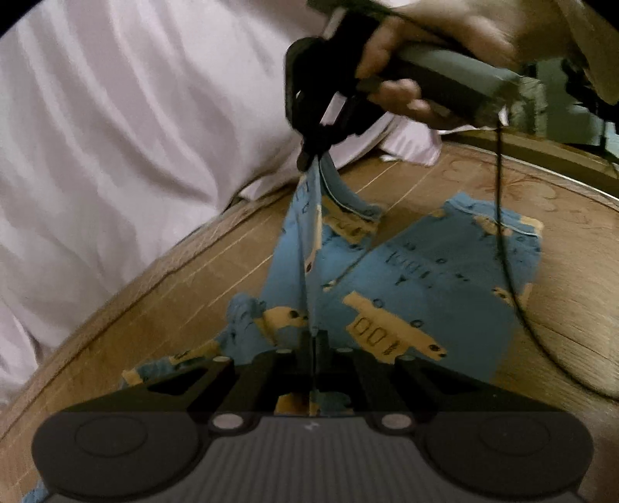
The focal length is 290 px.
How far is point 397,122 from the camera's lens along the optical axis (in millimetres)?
465

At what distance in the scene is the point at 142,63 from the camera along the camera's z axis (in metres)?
0.304

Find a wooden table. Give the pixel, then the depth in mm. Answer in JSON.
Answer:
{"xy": [186, 310], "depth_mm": 332}

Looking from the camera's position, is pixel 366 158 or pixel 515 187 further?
pixel 366 158

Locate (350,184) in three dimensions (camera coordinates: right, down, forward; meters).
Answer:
(0.059, -0.129, 0.465)

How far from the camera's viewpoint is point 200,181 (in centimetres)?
43.4

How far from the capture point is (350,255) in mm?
317

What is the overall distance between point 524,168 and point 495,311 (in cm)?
35.0

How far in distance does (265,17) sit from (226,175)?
0.284 m

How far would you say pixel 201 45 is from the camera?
13.01 inches

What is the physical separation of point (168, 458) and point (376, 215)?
36.1 centimetres

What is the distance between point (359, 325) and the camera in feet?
0.790

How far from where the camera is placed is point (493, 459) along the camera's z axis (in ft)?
0.131

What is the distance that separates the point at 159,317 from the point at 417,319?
301mm

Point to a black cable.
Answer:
(502, 252)

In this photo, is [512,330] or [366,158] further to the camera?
[366,158]

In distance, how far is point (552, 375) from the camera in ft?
0.533

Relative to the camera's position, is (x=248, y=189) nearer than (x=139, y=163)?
No

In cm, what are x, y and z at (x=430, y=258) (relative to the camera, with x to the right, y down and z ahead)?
(12.1, -0.5, 28.8)
